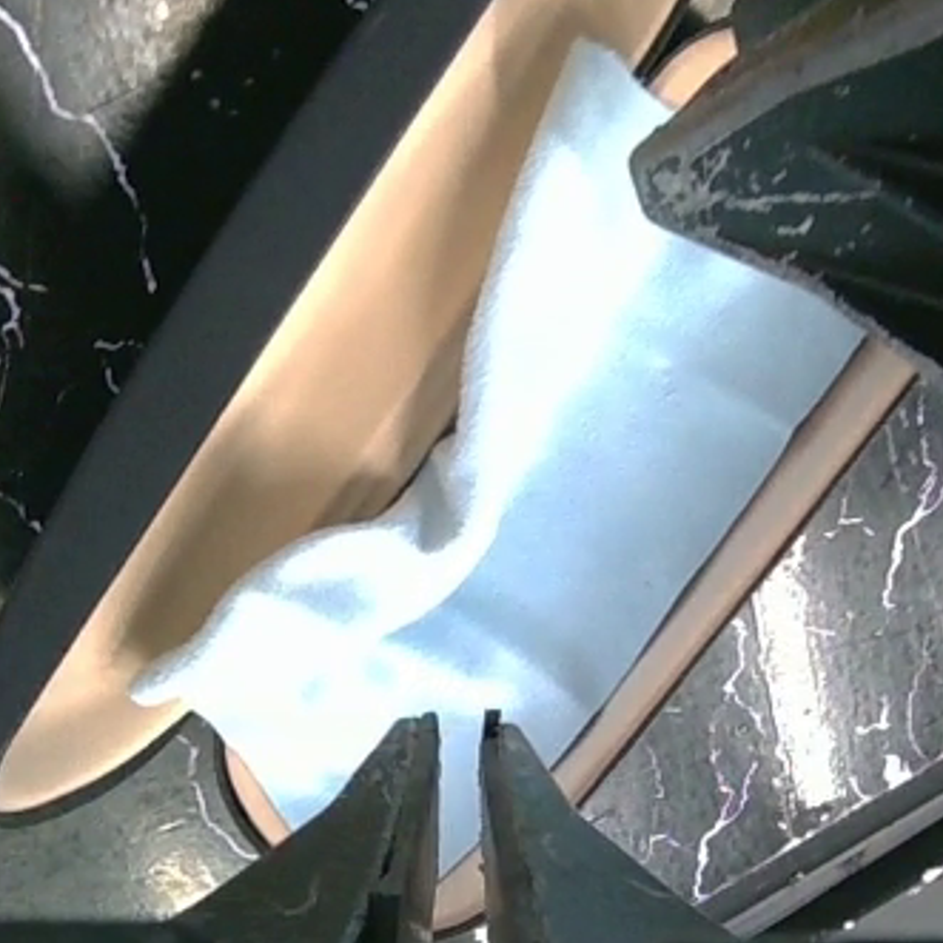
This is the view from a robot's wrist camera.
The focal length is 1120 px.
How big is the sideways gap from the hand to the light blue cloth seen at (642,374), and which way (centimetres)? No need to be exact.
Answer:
right 3 centimetres
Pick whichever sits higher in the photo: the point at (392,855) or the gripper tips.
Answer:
the gripper tips
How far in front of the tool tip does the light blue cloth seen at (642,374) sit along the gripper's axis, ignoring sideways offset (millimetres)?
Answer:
62 millimetres
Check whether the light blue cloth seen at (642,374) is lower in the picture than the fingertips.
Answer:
no
